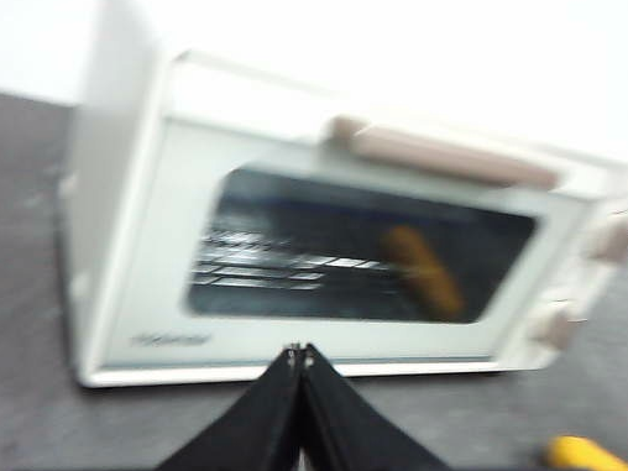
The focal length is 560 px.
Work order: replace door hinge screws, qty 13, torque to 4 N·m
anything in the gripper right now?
No, the gripper doesn't appear to be holding or touching anything.
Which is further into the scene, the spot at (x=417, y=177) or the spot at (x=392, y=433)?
spot at (x=417, y=177)
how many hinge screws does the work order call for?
It calls for 13 screws.
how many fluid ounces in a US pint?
There are 16 US fluid ounces in a US pint.
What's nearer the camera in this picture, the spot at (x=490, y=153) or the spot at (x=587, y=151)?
spot at (x=490, y=153)
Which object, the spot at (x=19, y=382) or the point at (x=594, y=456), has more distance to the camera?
point at (x=594, y=456)
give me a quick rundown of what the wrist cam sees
A white toaster oven with its door shut sits on a dark grey surface, tilted in the frame. It has a pinkish handle, a dark window with an orange-yellow shape visible in it, and knobs on the right. A yellow object is partly in view at the bottom right, and the dark gripper tips show at the bottom.
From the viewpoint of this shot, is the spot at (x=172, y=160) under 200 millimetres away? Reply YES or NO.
NO
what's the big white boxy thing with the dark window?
It's a toaster oven.
